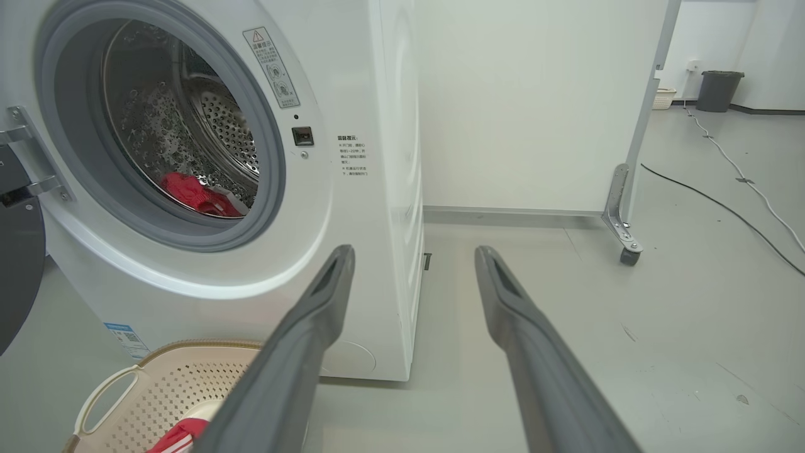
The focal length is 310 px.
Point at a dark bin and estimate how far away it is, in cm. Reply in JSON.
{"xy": [719, 82], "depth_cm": 208.6}
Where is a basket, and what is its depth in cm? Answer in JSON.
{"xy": [188, 373], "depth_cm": 50.3}
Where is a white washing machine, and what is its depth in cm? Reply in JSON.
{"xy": [210, 115], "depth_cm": 68.8}
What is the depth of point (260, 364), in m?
0.062
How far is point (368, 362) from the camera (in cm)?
50.2
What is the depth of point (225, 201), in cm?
53.4
